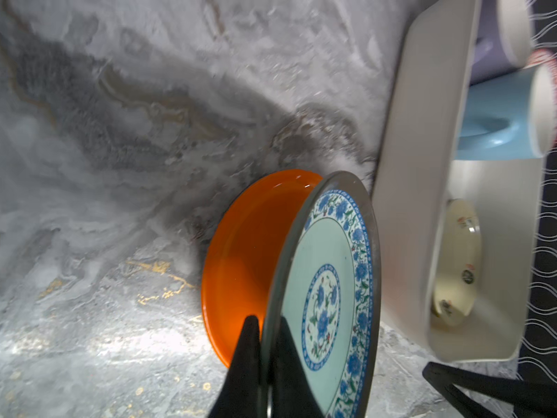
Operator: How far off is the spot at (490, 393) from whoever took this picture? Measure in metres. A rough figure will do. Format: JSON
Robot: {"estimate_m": 0.16}
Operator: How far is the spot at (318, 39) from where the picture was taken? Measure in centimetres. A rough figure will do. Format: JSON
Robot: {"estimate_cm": 21}
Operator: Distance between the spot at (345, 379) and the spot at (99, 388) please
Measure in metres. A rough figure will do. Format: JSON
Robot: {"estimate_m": 0.15}
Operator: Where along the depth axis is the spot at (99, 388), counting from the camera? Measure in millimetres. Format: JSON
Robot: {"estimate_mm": 142}
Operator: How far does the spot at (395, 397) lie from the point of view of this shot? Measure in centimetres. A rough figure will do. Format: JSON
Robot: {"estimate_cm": 32}
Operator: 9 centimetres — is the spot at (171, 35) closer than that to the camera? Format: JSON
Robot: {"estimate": false}
